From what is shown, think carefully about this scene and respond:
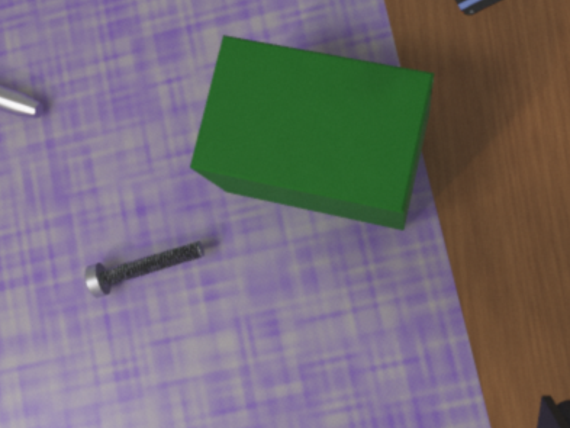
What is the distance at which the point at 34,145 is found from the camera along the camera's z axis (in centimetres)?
26.9

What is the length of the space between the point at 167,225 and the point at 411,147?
0.096 metres

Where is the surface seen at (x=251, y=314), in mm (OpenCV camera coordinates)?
(-11, 33, 248)

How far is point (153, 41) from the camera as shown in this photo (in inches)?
10.50

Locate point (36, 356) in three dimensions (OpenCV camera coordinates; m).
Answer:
(-0.085, 0.049, 0.258)

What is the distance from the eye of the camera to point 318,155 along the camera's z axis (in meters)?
0.205

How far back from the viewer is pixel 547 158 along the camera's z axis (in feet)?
0.787

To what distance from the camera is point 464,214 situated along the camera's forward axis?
24.2 centimetres

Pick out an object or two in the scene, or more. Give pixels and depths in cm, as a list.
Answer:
- bolt (138, 267): 24.8 cm
- block (314, 131): 20.6 cm

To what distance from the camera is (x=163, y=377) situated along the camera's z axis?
0.821 ft

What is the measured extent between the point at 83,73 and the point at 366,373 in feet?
0.477

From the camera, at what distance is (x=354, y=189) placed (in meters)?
0.202

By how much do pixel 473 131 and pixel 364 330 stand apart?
75mm

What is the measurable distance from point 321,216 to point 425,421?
0.074m

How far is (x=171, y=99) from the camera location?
0.263 m
